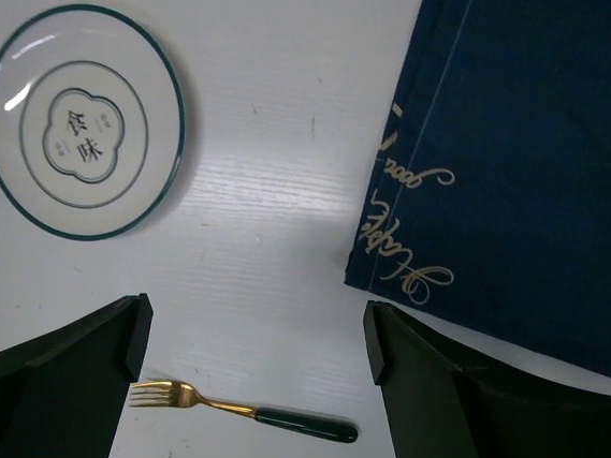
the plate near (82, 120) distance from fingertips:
28 cm.
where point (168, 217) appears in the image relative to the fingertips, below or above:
Above.
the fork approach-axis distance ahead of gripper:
6 cm.
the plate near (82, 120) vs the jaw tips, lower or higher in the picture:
Higher.
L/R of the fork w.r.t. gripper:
Left.
